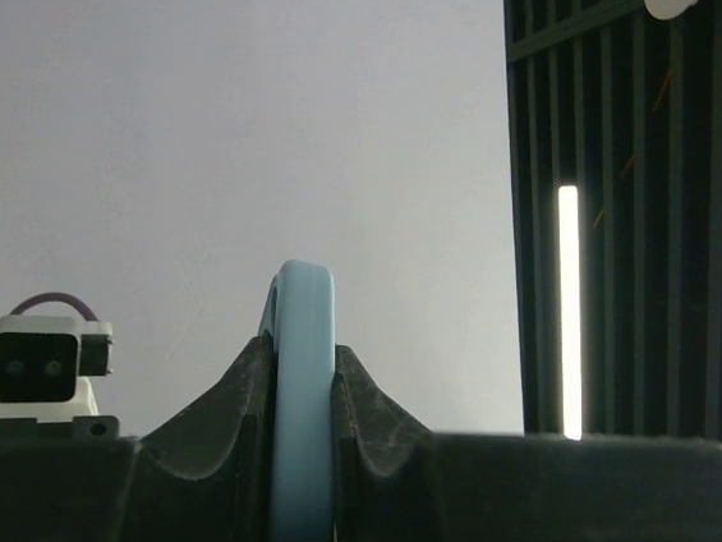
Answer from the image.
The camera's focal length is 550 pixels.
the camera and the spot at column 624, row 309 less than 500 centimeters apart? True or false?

True.

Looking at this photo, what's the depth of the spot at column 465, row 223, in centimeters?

97.5 centimeters.

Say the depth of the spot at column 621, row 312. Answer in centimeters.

239.1 centimeters.

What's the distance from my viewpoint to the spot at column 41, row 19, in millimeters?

713 millimeters.

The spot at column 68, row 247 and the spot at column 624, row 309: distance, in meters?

2.229 meters.

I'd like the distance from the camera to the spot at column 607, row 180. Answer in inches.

92.2 inches.

